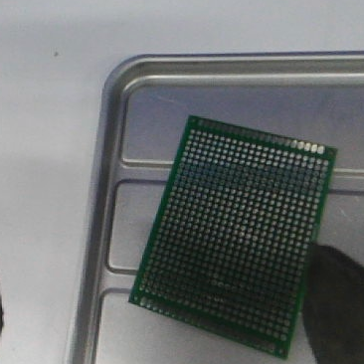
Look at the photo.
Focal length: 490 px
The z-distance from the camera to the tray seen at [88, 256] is 20.0 cm.
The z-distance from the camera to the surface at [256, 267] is 19.1 cm.
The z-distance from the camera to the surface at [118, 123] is 21.6 cm.
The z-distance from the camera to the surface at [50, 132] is 22.2 cm.
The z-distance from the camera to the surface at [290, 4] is 22.5 cm.
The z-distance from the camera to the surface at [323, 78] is 21.0 cm.
